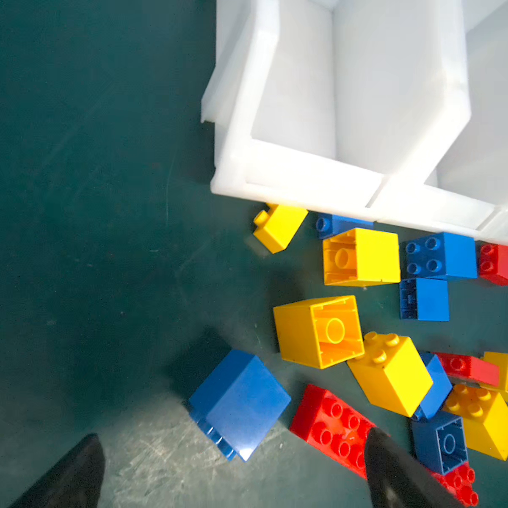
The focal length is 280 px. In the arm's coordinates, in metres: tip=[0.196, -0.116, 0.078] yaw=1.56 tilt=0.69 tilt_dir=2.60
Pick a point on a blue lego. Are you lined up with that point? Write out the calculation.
Blue lego: pixel (241, 399)
Where the gripper would land if lowered straight down: (181, 385)
Gap right in the image ≈ 0.023 m
Gap up in the image ≈ -0.003 m
Image right, in the arm's axes = (cos(yaw), sin(yaw)) = (cos(1.56), sin(1.56)) = (0.011, 1.000)
Image up, in the arm's axes = (-sin(yaw), cos(yaw)) = (-1.000, 0.011)
Move = gap right * image right + gap up * image up = 0.023 * (0.011, 1.000) + (-0.003) * (-1.000, 0.011) = (0.003, 0.023) m
New position = tip + move = (0.196, -0.116) + (0.003, 0.023) = (0.199, -0.093) m
Distance to move = sqrt(0.003^2 + 0.023^2) = 0.023 m
Lined up (within 0.02 m)? 0.023 >= 0.02, so no
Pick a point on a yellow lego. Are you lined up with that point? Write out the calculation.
Yellow lego: pixel (390, 373)
Where the gripper would land if lowered straight down: (181, 385)
Gap right in the image ≈ 0.126 m
Gap up in the image ≈ 0.001 m
Image right, in the arm's axes = (cos(yaw), sin(yaw)) = (cos(1.56), sin(1.56)) = (0.011, 1.000)
Image up, in the arm's axes = (-sin(yaw), cos(yaw)) = (-1.000, 0.011)
Move = gap right * image right + gap up * image up = 0.126 * (0.011, 1.000) + 0.001 * (-1.000, 0.011) = (0.000, 0.126) m
New position = tip + move = (0.196, -0.116) + (0.000, 0.126) = (0.196, 0.010) m
Distance to move = sqrt(0.000^2 + 0.126^2) = 0.126 m
Lined up (within 0.02 m)? 0.126 >= 0.02, so no
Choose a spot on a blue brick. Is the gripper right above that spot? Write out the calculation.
Blue brick: pixel (441, 256)
Where the gripper would land if lowered straight down: (181, 385)
Gap right in the image ≈ 0.189 m
Gap up in the image ≈ 0.075 m
Image right, in the arm's axes = (cos(yaw), sin(yaw)) = (cos(1.56), sin(1.56)) = (0.011, 1.000)
Image up, in the arm's axes = (-sin(yaw), cos(yaw)) = (-1.000, 0.011)
Move = gap right * image right + gap up * image up = 0.189 * (0.011, 1.000) + 0.075 * (-1.000, 0.011) = (-0.073, 0.190) m
New position = tip + move = (0.196, -0.116) + (-0.073, 0.190) = (0.123, 0.074) m
Distance to move = sqrt((-0.073)^2 + 0.190^2) = 0.204 m
Lined up (within 0.02 m)? 0.204 >= 0.02, so no
